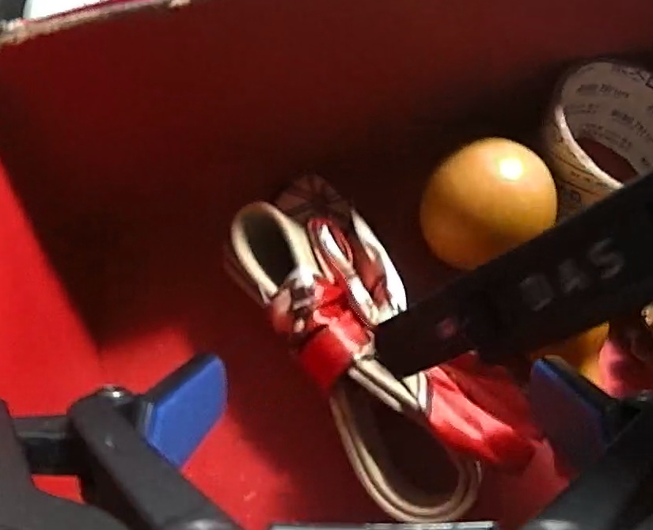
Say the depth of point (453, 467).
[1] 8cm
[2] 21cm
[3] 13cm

[2] 21cm

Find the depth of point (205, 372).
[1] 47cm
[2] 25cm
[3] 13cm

[3] 13cm

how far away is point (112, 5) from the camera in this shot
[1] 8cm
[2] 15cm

[2] 15cm

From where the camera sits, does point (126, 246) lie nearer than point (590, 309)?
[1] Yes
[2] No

[2] No

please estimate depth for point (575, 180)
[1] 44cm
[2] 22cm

[2] 22cm

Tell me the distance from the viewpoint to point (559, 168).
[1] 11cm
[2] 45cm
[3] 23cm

[3] 23cm

